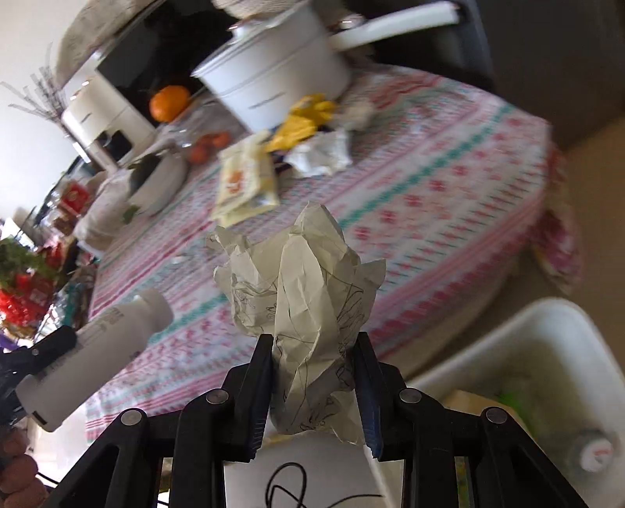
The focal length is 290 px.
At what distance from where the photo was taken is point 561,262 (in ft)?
0.94

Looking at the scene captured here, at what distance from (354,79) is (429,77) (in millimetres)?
144

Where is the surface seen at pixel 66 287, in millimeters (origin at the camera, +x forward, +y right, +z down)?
(608, -707, 71)

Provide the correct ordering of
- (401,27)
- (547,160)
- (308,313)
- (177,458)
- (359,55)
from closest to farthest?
1. (177,458)
2. (308,313)
3. (547,160)
4. (401,27)
5. (359,55)

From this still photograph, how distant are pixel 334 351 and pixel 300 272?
0.03m

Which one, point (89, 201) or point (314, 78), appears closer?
point (314, 78)

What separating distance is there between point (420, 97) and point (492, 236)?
0.24m

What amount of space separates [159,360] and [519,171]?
1.460 ft

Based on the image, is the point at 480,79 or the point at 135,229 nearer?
the point at 480,79

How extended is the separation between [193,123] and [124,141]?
31.8 centimetres

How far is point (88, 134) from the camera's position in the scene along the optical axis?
0.59 meters

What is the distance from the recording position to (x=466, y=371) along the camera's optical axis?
0.722 feet

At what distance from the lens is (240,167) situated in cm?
40.5

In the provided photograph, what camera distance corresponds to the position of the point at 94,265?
2.496 ft

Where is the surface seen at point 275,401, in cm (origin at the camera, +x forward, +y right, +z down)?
(8.4, -1.2, 4.4)

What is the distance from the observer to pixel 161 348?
331mm

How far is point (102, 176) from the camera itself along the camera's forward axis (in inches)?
29.18

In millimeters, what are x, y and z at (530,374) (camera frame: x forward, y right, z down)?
(249, 251, 130)

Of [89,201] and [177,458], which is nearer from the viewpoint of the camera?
[177,458]

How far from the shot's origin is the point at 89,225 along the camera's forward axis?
729mm

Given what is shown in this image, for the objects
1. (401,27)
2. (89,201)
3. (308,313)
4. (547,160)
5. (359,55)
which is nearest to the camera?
(308,313)

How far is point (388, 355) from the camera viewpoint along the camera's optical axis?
241 mm

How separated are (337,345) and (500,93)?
1.662 ft
